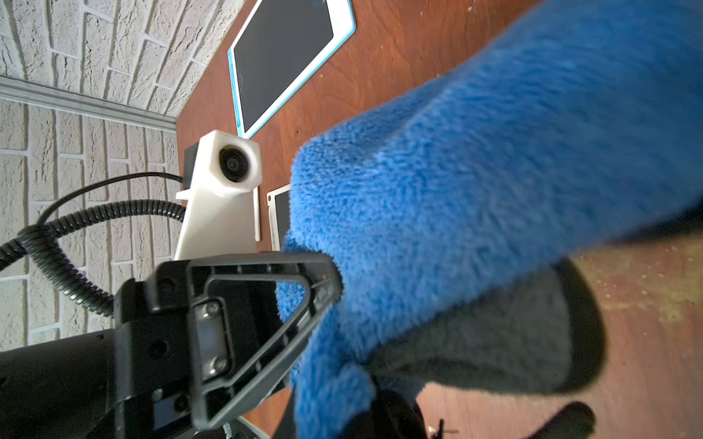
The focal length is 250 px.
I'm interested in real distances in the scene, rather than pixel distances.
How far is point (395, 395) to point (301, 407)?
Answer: 1.0 inches
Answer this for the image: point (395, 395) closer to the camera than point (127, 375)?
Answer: yes
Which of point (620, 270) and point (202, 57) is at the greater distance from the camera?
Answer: point (202, 57)
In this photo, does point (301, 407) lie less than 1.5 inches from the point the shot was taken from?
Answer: no
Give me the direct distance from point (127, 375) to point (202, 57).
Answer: 25.2 inches
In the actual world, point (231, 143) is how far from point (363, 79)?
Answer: 6.5 inches
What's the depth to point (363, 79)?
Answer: 10.2 inches
